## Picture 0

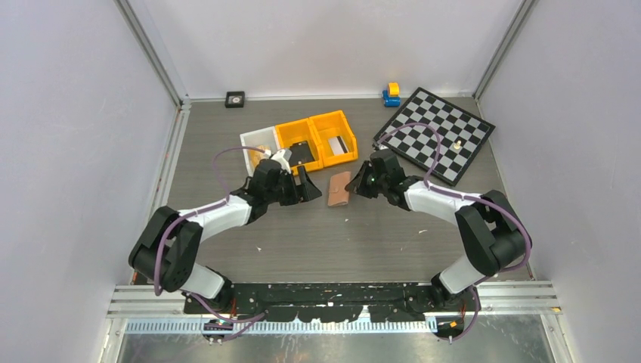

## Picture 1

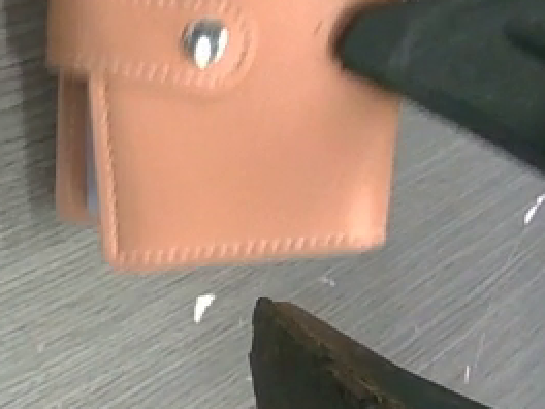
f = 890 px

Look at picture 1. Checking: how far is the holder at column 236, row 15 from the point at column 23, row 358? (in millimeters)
101 millimetres
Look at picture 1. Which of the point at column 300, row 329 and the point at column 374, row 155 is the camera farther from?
the point at column 374, row 155
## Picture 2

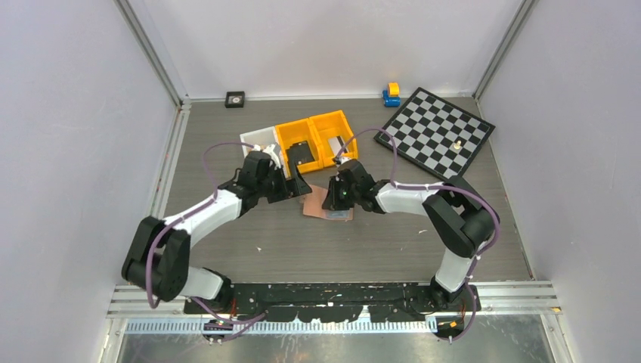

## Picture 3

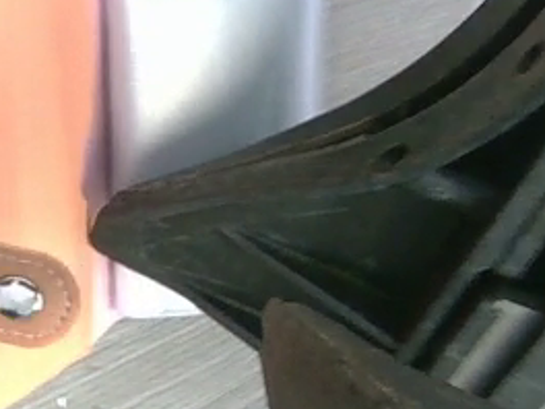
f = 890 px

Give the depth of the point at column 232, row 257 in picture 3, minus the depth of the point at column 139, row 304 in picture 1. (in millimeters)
-38 millimetres
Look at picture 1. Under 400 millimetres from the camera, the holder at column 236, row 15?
yes
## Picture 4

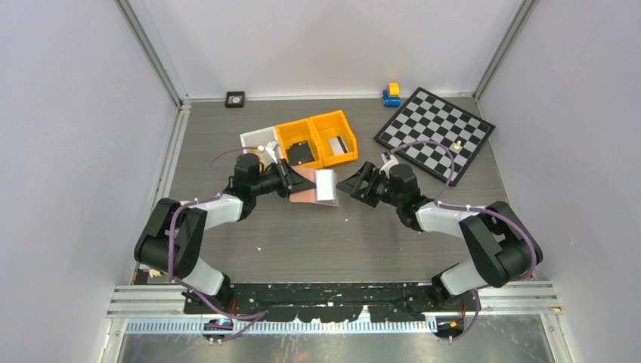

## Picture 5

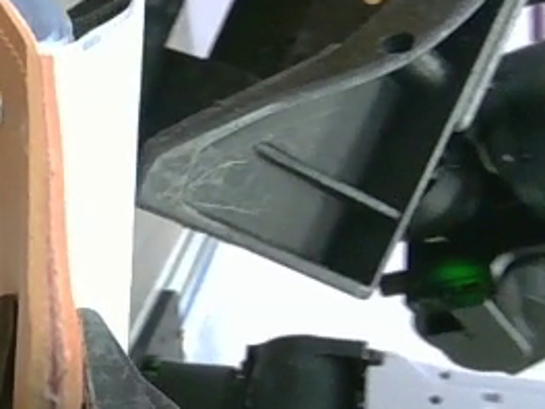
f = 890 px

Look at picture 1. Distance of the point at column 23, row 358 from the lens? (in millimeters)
223 millimetres
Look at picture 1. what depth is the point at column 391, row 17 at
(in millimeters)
209 millimetres
